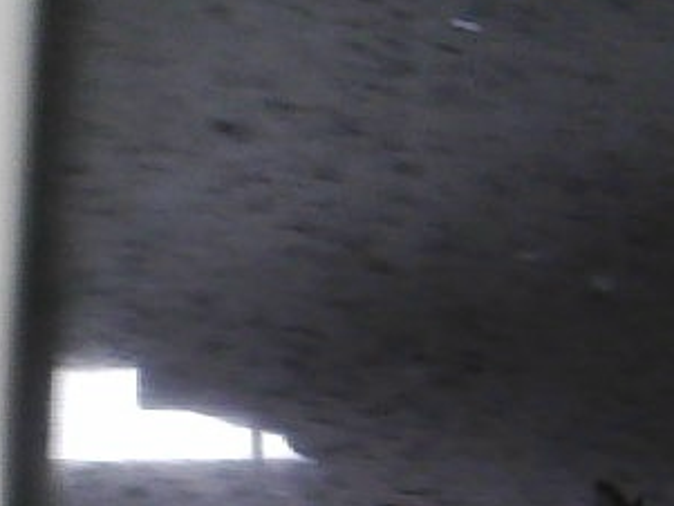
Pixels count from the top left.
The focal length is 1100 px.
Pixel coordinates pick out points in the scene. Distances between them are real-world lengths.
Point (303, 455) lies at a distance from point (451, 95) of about 0.069 metres.
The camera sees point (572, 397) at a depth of 0.196 metres.
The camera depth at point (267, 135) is 0.195 metres.
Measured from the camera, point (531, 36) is 0.192 metres away.
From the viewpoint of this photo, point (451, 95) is 0.193 metres away.
